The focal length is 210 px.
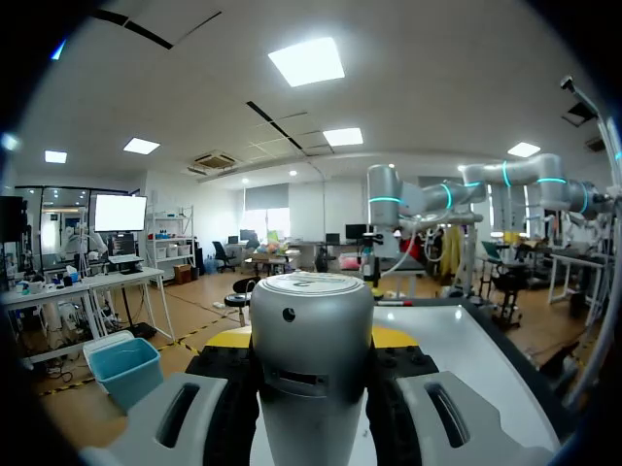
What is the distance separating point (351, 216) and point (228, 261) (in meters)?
3.38

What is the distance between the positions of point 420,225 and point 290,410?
5.582ft

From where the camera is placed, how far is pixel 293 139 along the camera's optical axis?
3.23 meters

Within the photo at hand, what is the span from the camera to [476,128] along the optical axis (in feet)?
6.87

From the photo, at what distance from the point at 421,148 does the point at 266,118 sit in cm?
283.1

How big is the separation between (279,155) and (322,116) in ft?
5.69

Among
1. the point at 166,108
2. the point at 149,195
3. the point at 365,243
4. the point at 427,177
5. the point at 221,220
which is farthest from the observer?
the point at 221,220

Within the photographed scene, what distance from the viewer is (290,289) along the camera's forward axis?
0.239 feet

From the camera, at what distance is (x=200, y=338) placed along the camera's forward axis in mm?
1703

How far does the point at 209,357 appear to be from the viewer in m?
0.07

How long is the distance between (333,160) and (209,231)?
11.959 ft

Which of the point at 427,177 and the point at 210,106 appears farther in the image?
the point at 427,177

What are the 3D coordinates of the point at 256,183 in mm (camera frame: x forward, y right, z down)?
(5313, -1631, -1540)

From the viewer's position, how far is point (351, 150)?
3.76 metres

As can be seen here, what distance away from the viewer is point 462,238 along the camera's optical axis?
203.8 cm

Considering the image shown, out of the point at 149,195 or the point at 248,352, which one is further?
the point at 149,195

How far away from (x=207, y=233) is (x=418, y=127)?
17.440ft

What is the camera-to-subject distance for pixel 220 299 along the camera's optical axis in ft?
9.71

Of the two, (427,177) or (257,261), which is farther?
(427,177)

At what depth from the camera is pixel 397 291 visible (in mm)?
2572

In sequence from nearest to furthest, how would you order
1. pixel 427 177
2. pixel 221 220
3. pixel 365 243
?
1. pixel 365 243
2. pixel 427 177
3. pixel 221 220

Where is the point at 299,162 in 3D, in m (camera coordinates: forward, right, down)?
(4.150, -0.340, -1.653)

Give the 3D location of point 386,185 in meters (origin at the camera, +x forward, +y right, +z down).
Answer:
(0.571, 0.209, -0.161)
